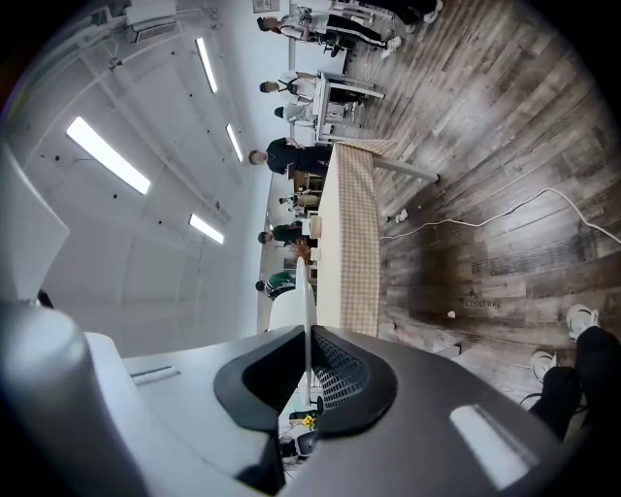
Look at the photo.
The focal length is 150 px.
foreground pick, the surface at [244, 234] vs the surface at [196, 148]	surface at [196, 148]
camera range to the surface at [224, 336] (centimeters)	365
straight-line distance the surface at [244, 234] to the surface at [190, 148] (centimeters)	282
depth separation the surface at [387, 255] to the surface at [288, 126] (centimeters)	240
